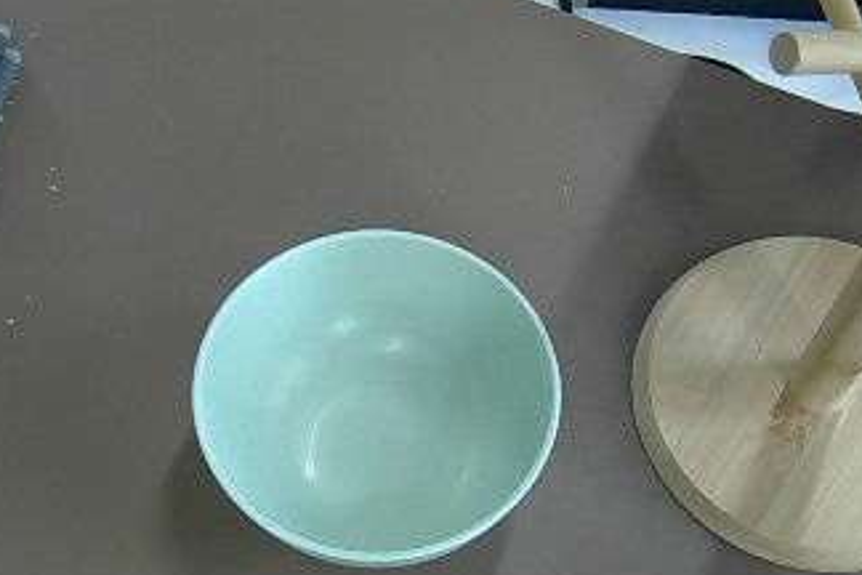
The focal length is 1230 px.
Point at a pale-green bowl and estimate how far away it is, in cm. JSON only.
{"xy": [373, 400], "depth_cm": 49.6}
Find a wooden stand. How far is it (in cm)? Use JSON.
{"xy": [818, 405], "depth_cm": 49.4}
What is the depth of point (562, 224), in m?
0.548
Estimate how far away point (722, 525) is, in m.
0.487
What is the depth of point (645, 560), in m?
0.486
